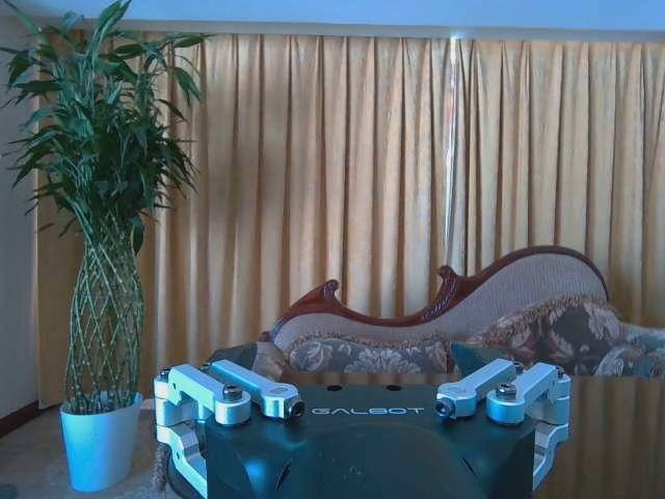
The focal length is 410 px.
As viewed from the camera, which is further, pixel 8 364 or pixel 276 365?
pixel 8 364

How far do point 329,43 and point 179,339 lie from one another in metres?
2.060

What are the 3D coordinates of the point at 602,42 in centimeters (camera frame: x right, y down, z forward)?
(169.3, -134.8, 256.4)

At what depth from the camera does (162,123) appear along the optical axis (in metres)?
2.490

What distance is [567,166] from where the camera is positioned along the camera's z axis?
257.2 cm

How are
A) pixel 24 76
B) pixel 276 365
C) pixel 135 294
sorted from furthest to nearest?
pixel 24 76 → pixel 135 294 → pixel 276 365

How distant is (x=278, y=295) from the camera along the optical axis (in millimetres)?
2550

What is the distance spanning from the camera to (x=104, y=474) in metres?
1.766

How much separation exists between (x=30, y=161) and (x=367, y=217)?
1696mm

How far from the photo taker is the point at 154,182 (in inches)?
71.13

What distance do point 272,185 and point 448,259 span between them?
3.845 feet

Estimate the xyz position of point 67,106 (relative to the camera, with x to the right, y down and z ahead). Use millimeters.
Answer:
(-1126, -627, 1708)

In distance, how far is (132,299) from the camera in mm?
1907

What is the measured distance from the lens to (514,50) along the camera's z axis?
2565 mm

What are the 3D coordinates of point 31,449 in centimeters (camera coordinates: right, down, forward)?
(-156.0, 100.2, 209.5)

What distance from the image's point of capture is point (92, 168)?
1.710 m

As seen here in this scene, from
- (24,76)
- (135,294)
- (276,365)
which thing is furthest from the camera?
(24,76)

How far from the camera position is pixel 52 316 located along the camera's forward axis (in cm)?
249.1

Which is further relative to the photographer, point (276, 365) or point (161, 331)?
point (161, 331)

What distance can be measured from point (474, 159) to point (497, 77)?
54.4cm

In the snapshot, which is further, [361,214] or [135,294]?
[361,214]

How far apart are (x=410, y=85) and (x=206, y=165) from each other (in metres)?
1.357

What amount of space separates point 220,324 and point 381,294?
1.025 m
